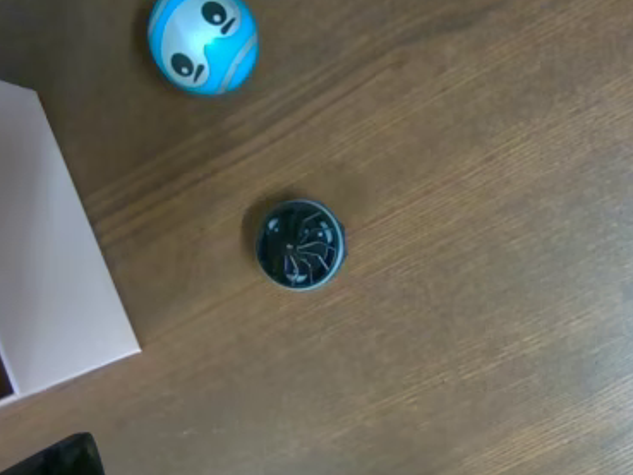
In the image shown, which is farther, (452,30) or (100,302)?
(100,302)

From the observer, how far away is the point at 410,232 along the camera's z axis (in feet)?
1.084

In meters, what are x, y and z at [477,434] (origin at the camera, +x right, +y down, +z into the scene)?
(0.098, 0.119, 0.324)

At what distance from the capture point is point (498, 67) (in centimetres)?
31.4

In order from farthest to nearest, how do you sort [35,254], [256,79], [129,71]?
[129,71]
[256,79]
[35,254]

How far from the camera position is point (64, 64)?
15.31 inches

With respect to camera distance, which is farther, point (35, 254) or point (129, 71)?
point (129, 71)

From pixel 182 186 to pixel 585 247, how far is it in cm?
25.0

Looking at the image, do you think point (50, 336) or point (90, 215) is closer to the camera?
point (50, 336)

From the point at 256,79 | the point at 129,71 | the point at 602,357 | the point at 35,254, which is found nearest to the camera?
the point at 602,357

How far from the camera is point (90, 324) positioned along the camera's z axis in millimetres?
347

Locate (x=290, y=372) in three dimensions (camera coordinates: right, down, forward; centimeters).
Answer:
(-1.6, 8.6, 35.4)

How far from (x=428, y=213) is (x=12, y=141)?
253mm

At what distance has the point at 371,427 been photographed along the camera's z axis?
0.341 metres

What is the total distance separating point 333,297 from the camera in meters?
0.344

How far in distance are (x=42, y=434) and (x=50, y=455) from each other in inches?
14.52

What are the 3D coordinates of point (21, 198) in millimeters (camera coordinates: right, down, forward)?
(-170, -23, 341)

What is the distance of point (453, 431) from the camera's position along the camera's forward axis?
32.7cm

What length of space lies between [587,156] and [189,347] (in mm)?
272

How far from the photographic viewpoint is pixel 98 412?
392 millimetres

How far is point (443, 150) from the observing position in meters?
0.324

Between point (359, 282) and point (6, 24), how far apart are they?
29.6 centimetres

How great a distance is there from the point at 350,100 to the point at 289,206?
0.246ft
